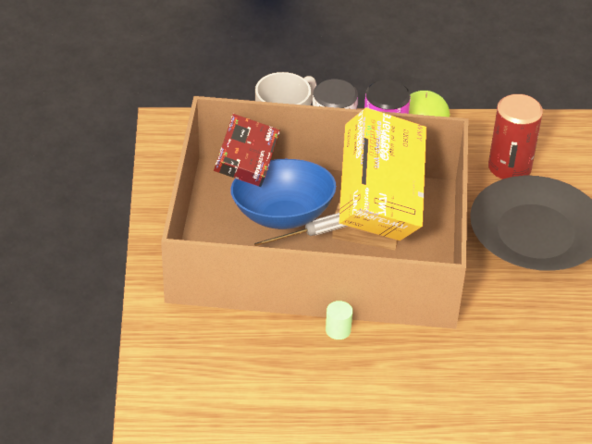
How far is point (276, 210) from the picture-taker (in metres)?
2.073

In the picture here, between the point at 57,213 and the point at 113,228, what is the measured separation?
0.439 ft

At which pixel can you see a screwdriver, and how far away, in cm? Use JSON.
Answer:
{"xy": [313, 228], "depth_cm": 203.6}

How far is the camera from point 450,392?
1.912m

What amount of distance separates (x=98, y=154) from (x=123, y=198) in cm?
15.9

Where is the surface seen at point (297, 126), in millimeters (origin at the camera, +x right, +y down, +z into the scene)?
(2, -141, 2152)

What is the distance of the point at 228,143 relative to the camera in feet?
6.748

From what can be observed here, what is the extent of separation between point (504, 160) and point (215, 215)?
0.437 meters

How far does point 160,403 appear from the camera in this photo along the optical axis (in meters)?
1.886

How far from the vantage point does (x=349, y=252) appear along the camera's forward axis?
2.083 meters

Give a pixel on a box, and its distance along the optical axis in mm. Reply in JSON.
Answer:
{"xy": [383, 175], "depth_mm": 1960}

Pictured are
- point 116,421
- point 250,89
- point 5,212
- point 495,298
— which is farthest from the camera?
point 250,89

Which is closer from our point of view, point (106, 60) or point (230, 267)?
point (230, 267)

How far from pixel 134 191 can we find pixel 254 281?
0.301 meters

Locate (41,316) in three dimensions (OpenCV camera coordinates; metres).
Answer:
(-0.527, 0.196, 3.033)

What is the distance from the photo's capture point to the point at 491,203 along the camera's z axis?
2148 millimetres

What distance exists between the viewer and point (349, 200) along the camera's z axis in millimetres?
1959

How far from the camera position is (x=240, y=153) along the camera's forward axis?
205.4cm
